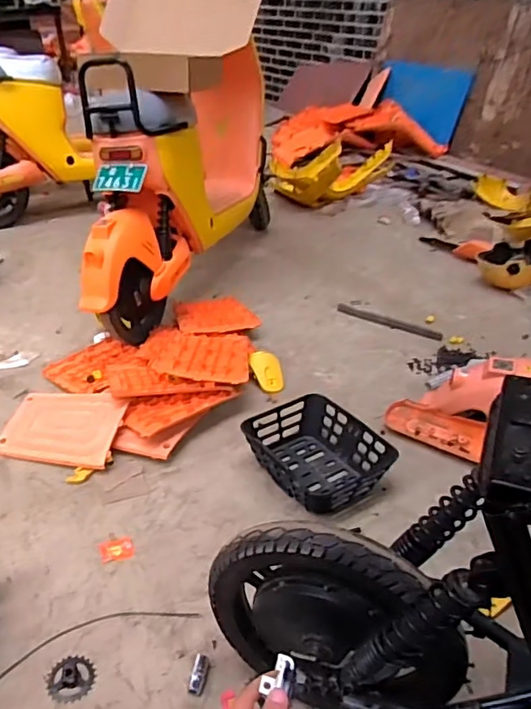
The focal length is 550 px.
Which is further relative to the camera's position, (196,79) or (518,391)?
(196,79)

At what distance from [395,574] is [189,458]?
839mm

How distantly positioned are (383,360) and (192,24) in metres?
1.306

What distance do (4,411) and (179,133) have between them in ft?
3.321

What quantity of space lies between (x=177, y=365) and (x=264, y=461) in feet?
1.394

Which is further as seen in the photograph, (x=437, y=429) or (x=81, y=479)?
(x=437, y=429)

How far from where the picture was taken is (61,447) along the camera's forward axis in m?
1.400

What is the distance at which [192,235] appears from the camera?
80.72 inches

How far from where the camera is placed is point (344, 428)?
1448 millimetres

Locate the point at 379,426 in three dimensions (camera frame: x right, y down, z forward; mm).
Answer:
(320, 213, 1574)

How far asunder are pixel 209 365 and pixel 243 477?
382mm

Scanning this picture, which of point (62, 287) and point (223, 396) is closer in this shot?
point (223, 396)

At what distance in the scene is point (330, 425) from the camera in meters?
1.474

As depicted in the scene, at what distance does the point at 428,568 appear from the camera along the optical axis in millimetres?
1172

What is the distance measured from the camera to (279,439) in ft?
4.787

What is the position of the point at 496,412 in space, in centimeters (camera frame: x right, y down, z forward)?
(23.8, 6.4, 58.7)

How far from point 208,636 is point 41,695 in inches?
12.45

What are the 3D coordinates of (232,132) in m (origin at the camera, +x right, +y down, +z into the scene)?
(-0.147, -0.888, 2.441)

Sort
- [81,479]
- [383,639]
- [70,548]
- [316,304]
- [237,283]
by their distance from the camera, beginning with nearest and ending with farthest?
[383,639]
[70,548]
[81,479]
[316,304]
[237,283]

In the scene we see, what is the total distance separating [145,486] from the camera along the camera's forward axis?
51.82 inches

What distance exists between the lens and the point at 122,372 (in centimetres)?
164.0

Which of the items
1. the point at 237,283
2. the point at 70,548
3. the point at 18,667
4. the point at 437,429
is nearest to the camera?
the point at 18,667

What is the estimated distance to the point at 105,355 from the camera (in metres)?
1.812
